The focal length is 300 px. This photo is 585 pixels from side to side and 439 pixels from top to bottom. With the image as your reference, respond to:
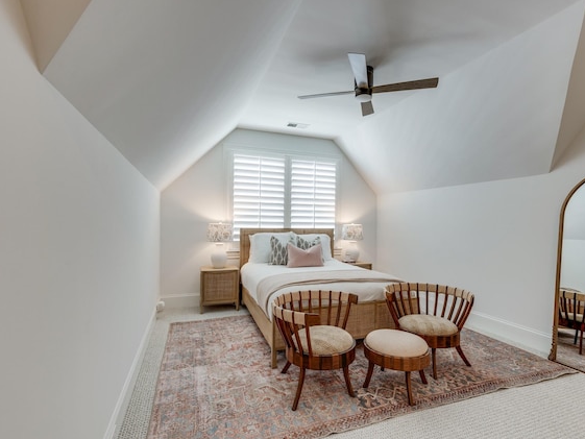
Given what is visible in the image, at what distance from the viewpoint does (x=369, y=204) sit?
570cm

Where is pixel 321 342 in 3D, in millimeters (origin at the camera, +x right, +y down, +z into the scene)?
(218, 915, 2215)

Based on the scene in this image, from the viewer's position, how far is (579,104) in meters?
2.51

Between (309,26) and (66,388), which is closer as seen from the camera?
(66,388)

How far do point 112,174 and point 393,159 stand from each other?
3.90 meters

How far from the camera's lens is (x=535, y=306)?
3.11 m

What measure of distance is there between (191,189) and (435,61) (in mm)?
3575

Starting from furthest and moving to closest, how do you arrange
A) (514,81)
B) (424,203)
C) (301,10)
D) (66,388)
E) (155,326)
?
(424,203) → (155,326) → (514,81) → (301,10) → (66,388)

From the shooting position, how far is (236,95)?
2.87 meters

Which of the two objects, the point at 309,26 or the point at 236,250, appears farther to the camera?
the point at 236,250

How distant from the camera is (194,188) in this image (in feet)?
15.2

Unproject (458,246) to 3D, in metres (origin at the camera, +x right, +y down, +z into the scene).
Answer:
(2.25, 0.37, 4.01)

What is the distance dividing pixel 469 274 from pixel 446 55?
2647mm

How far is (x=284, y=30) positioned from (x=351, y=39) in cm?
56

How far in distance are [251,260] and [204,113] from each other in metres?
2.51

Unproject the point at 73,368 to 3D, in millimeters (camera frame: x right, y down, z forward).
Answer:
(-873, 596, 1209)

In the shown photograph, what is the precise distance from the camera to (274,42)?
7.73 ft

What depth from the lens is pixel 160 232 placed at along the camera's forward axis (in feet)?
14.5

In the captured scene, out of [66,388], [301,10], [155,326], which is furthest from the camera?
[155,326]

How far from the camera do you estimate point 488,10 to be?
2086 mm

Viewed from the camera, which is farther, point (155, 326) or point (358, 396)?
point (155, 326)

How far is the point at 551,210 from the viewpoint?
2997 millimetres

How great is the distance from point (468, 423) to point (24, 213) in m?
2.55
